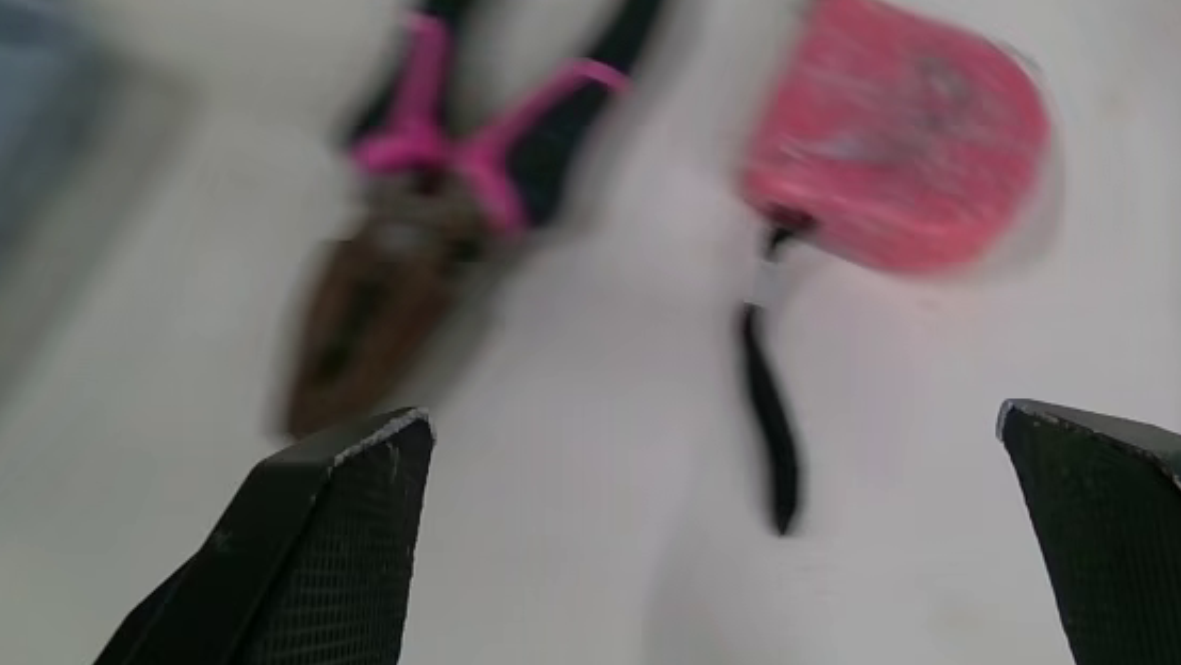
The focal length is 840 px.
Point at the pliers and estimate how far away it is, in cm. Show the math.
Position in the image: (461, 173)
Opposite edges: (368, 100), (559, 204)
Size in pixels = sqrt((559 - 368)^2 + (204 - 100)^2) = 217 px
Actual size: about 4.6 cm
Depth = focal length * actual size / size in pixels = 840 * 4.6 / 217 = 17.8 cm
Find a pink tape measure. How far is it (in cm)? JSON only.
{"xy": [898, 133], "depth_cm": 17.1}
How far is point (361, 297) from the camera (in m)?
0.157
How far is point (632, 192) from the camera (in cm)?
18.0
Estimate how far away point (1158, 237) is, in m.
0.179
